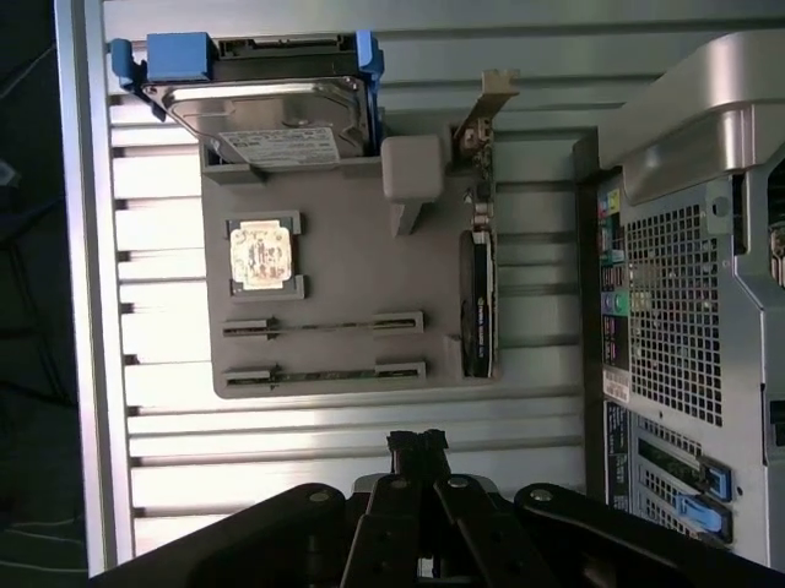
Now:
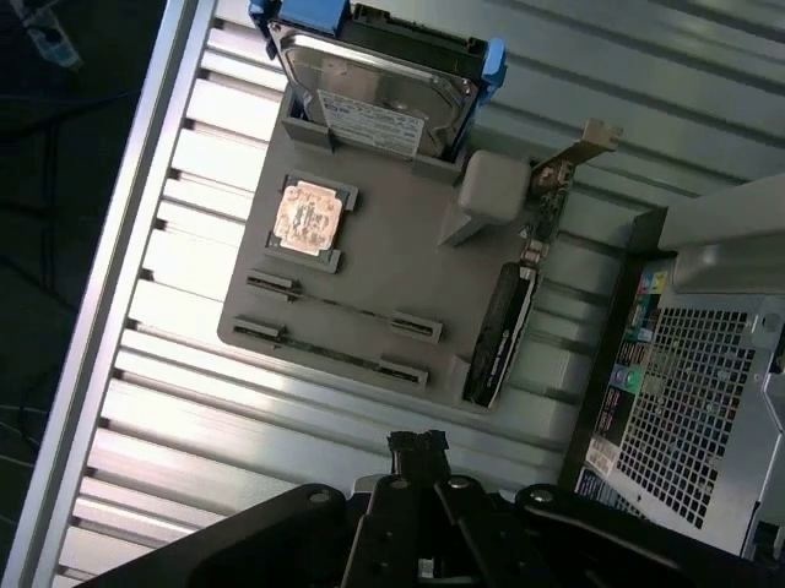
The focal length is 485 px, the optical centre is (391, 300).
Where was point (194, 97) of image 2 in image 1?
[116, 177]
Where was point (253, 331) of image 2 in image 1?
[245, 379]
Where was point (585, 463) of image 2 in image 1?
[605, 396]
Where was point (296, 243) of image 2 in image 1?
[258, 282]
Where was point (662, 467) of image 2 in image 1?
[672, 378]
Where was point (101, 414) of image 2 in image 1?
[133, 504]
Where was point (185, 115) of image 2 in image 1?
[115, 197]
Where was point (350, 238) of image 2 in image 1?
[308, 259]
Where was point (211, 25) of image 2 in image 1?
[109, 103]
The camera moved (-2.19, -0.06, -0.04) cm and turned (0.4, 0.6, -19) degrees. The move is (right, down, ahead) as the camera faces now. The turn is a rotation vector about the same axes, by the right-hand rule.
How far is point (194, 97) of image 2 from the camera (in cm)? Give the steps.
Same point in image 1: (116, 177)
Lens distortion: small
Corrected for the turn = (116, 177) rotated by (-0.4, -0.6, 19) degrees = (165, 96)
Shift in x = 165 - 194 = -29 px
Pixels from centre = 165 - 391 = -226 px
Depth = (focal length * move right - pixels from centre * move ahead) / shift = (485 * (-2.19) - (-226) * (-0.04)) / (-29) = (-1062.15 - 9.04) / (-29) = -1071.19 / (-29) = 36.9 cm
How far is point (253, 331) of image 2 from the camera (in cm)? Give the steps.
Same point in image 1: (245, 379)
Lens distortion: small
Corrected for the turn = (245, 379) rotated by (-0.4, -0.6, 19) degrees = (221, 330)
Shift in x = 221 - 253 = -32 px
Pixels from centre = 221 - 391 = -170 px
Depth = (focal length * move right - pixels from centre * move ahead) / shift = (485 * (-2.19) - (-170) * (-0.04)) / (-32) = (-1062.15 - 6.8) / (-32) = -1068.95 / (-32) = 33.4 cm
